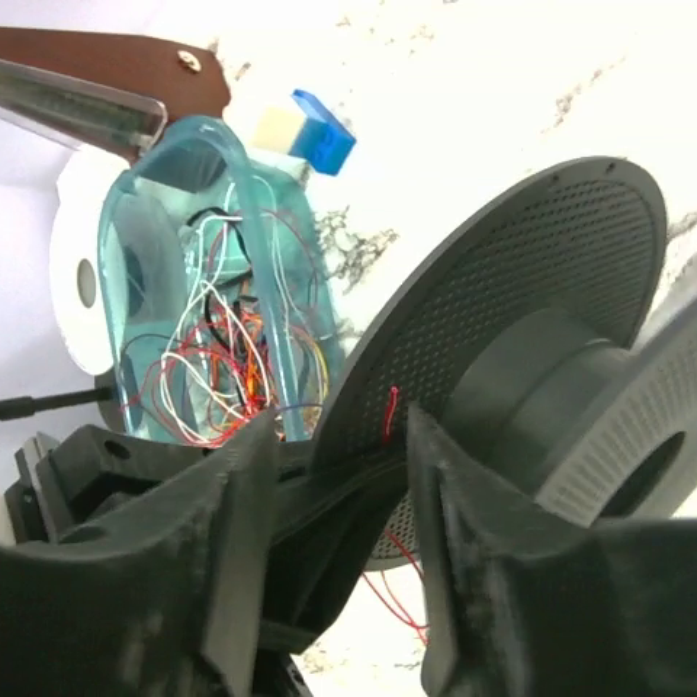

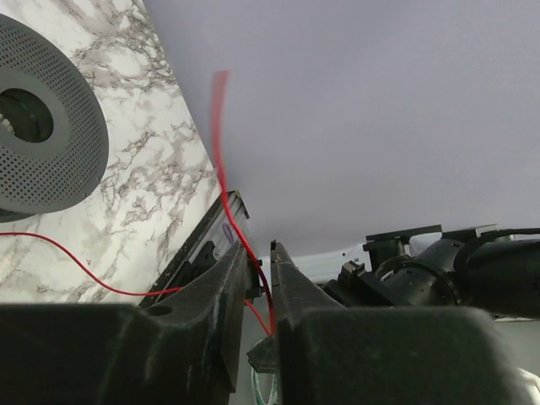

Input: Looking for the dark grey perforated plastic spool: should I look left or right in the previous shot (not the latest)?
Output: right
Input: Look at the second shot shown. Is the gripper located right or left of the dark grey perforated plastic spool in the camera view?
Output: right
